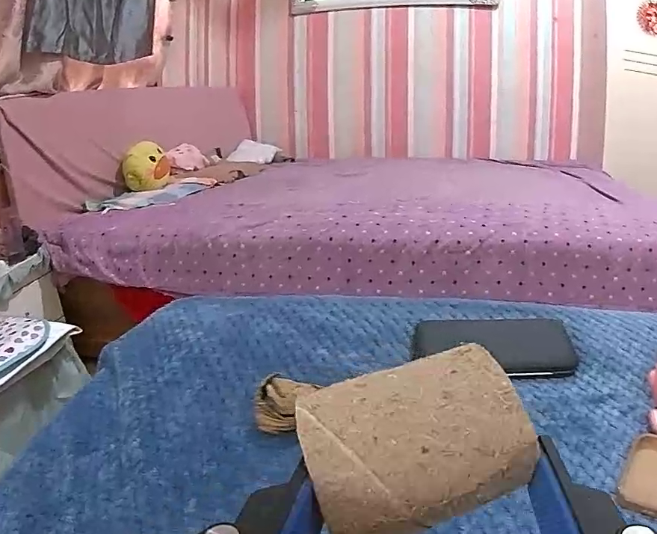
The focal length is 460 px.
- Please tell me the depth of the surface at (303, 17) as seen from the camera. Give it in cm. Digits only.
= 285
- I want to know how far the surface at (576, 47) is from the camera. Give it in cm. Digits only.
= 241
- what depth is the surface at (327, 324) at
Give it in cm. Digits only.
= 50
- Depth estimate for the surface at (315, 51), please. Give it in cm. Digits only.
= 290
